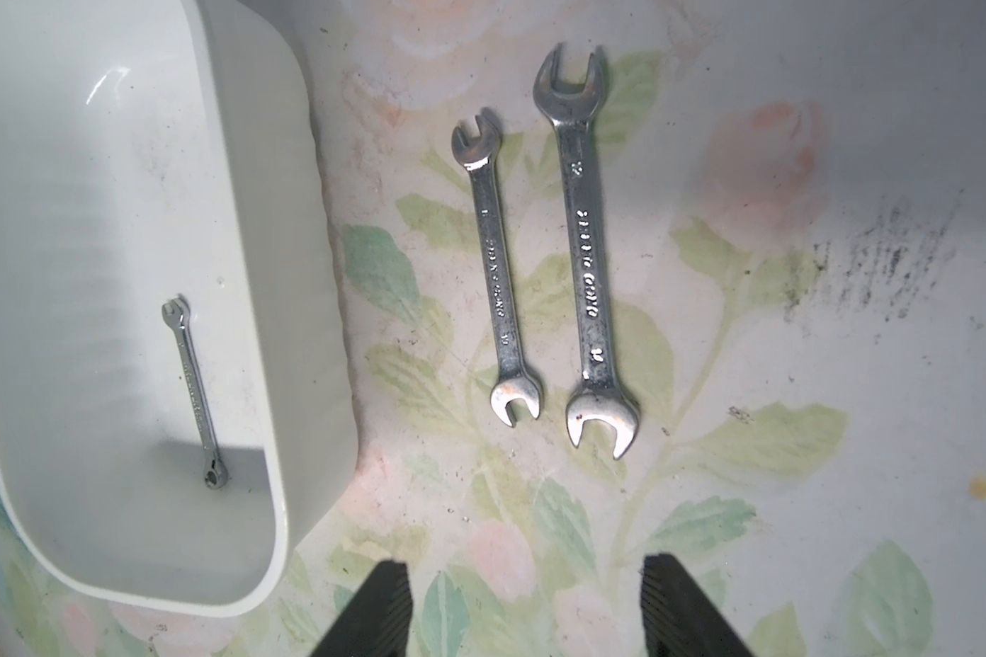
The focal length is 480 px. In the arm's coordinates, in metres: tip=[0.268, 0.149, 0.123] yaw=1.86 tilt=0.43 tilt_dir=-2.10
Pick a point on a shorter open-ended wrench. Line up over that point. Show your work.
Shorter open-ended wrench: at (496, 275)
Spot straight below the gripper: (589, 391)
Offset right in the image ≈ -0.041 m
Offset up in the image ≈ 0.042 m
Image right, in the arm's axes = (cos(yaw), sin(yaw)) = (cos(1.86), sin(1.86)) = (-0.285, 0.958)
Image up, in the arm's axes = (-sin(yaw), cos(yaw)) = (-0.958, -0.285)
Move = offset right × image right + offset up × image up = -0.041 × (-0.285, 0.958) + 0.042 × (-0.958, -0.285) = (-0.029, -0.051) m
New position = tip + move = (0.268, 0.149) + (-0.029, -0.051) = (0.239, 0.098) m
Length of the move = √((-0.029)² + (-0.051)²) = 0.059 m
Lined up to begin with (within 0.02 m)? 0.059 ≥ 0.02, so no
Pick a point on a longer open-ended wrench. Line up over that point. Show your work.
Longer open-ended wrench: at (586, 255)
Spot straight below the gripper: (589, 391)
Offset right in the image ≈ -0.003 m
Offset up in the image ≈ 0.052 m
Image right, in the arm's axes = (cos(yaw), sin(yaw)) = (cos(1.86), sin(1.86)) = (-0.285, 0.958)
Image up, in the arm's axes = (-sin(yaw), cos(yaw)) = (-0.958, -0.285)
Move = offset right × image right + offset up × image up = -0.003 × (-0.285, 0.958) + 0.052 × (-0.958, -0.285) = (-0.049, -0.018) m
New position = tip + move = (0.268, 0.149) + (-0.049, -0.018) = (0.219, 0.131) m
Length of the move = √((-0.049)² + (-0.018)²) = 0.052 m
Lined up to begin with (within 0.02 m)? 0.052 ≥ 0.02, so no
